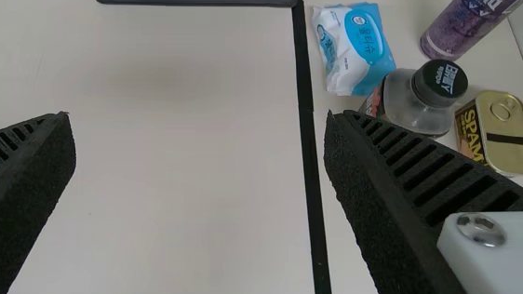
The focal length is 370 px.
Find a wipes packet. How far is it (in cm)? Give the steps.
Position in the image: (356, 54)
Opposite edges: (322, 55), (385, 41)
Span in pixels = √((385 - 322)² + (55 - 41)²) = 65 px
Real span ≈ 8.1 cm
Distance from the camera = focal length · real span / span in pixels = 370 · 8.1 / 65 = 46.1 cm
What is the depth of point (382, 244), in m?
0.075
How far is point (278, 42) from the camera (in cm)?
51.4
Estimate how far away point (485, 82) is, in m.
0.498
